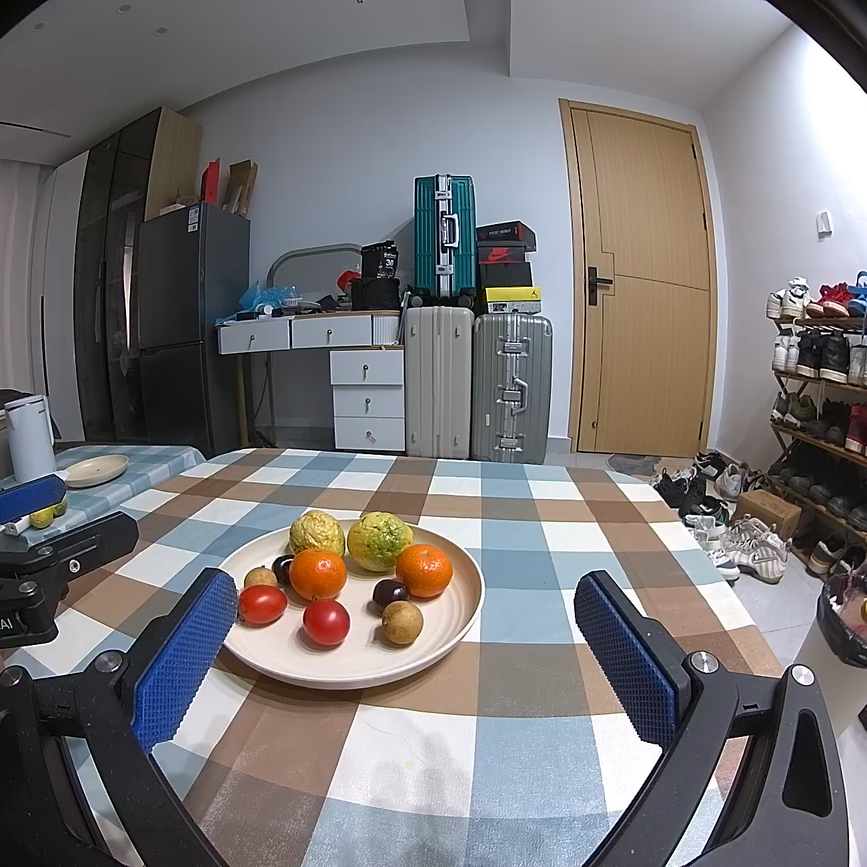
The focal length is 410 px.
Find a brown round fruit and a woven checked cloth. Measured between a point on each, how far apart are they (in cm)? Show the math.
Brown round fruit: pixel (403, 621), depth ≈ 23.9 cm
Woven checked cloth: pixel (507, 753), depth ≈ 16.5 cm
Offset in the image plane ≈ 7.3 cm
Depth offset = 23.9 - 16.5 = 7.4 cm
Total distance = √(offset in the image plane² + depth offset²) = √(7.3² + 7.4²) = 10.4 cm
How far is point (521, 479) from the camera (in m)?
0.55
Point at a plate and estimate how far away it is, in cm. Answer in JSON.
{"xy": [277, 648], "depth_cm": 23.9}
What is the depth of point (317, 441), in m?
2.33
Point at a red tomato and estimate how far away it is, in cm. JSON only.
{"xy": [325, 621], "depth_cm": 23.4}
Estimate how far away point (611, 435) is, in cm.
223.3
